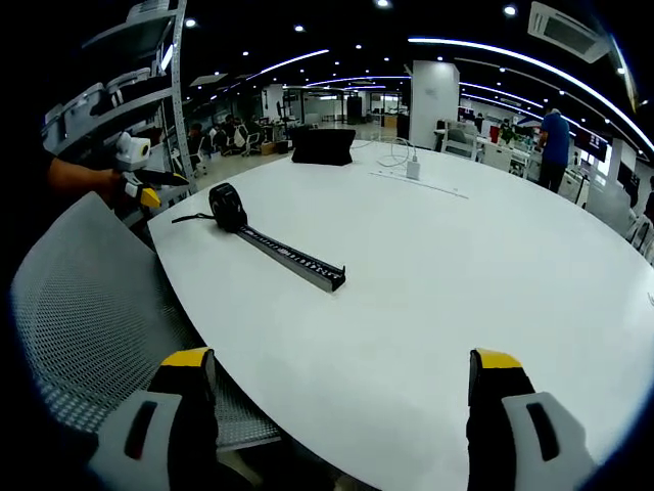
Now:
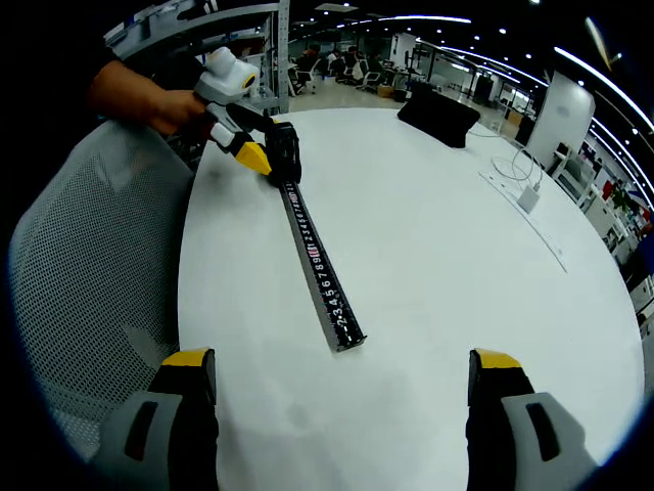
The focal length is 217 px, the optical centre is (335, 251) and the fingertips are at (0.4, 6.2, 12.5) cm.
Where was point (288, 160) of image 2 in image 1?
[236, 209]
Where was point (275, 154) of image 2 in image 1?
[226, 208]
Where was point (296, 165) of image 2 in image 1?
[242, 212]
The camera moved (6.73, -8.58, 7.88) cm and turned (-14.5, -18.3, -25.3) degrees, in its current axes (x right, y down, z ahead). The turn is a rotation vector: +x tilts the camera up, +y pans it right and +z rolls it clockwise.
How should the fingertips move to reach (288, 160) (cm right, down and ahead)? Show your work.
In image 1: (236, 209)
Lens distortion: too large to triangulate
Depth by eye ≈ 27.7 cm
Right of the camera ≈ -6.4 cm
Down from the camera ≈ -12.6 cm
Offset = (right, down, depth) − fingertips = (-6.4, -12.6, 27.7) − (0.4, 6.2, 12.5) = (-6.8, -18.8, 15.2) cm
Between the fingers? no
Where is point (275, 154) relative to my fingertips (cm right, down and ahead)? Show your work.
In image 1: (226, 208)
Lens distortion: too large to triangulate
Depth by eye ≈ 27.3 cm
Right of the camera ≈ -8.3 cm
Down from the camera ≈ -13.4 cm
Offset = (right, down, depth) − fingertips = (-8.3, -13.4, 27.3) − (0.4, 6.2, 12.5) = (-8.7, -19.6, 14.8) cm
Between the fingers? no
